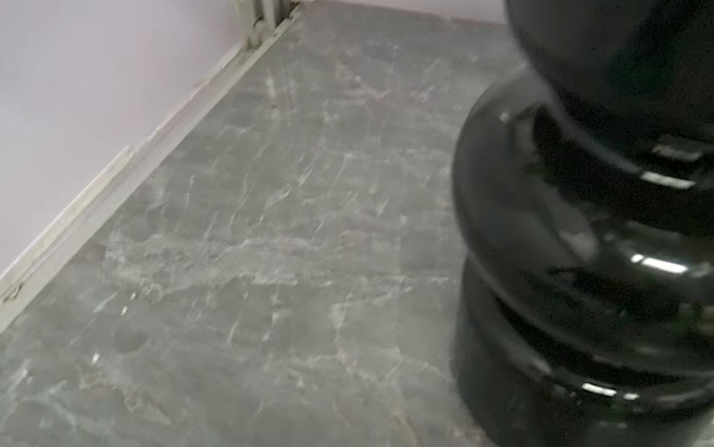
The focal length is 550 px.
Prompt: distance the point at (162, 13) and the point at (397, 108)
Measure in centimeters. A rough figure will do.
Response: approximately 18 centimeters

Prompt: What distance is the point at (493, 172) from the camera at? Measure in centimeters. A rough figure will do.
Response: approximately 14 centimeters

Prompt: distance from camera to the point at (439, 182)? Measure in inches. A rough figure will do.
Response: approximately 12 inches

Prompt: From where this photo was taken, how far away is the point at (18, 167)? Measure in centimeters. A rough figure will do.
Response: approximately 30 centimeters

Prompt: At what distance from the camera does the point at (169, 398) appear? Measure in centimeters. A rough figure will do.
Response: approximately 21 centimeters

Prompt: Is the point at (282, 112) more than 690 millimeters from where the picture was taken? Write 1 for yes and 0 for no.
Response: 0

